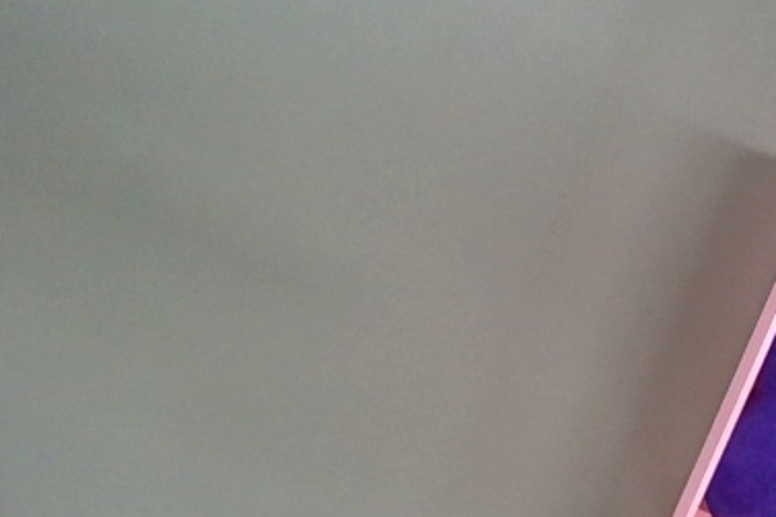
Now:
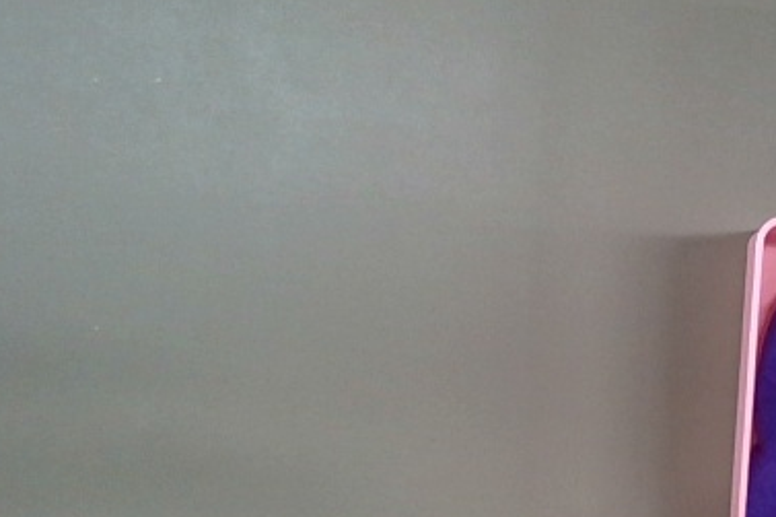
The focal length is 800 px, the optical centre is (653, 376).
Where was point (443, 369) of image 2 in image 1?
[459, 203]
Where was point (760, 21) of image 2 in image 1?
out of view
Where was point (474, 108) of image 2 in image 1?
out of view
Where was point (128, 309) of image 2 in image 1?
[143, 23]
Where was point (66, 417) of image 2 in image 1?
[46, 116]
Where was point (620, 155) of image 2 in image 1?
[720, 38]
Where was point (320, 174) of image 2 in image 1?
out of view
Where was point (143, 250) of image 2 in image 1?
out of view
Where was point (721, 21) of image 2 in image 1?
out of view
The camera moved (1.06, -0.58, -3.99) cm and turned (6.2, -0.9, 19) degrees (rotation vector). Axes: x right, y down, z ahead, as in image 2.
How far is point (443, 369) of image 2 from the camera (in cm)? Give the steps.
Match in image 1: (459, 203)
Lens distortion: small
With the camera's turn undone = (459, 203) rotated by (-6.2, 0.9, -19) degrees = (444, 360)
Shift in y = 360 - 369 = -9 px, too small to triangulate
Depth by eye ≈ 57.7 cm
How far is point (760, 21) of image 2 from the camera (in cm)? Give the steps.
Match in image 1: out of view, so can't triangulate
Depth by eye ≈ 53.4 cm
